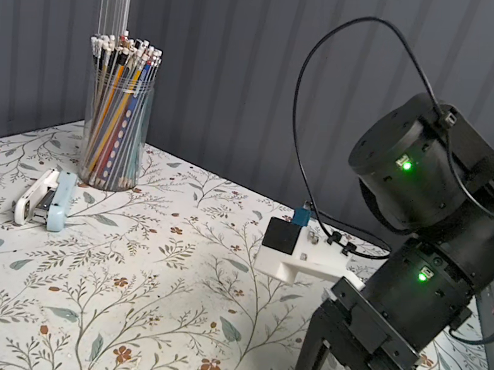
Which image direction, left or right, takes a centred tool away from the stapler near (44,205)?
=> right
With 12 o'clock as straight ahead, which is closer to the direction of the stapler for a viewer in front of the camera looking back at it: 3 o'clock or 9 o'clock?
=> 3 o'clock
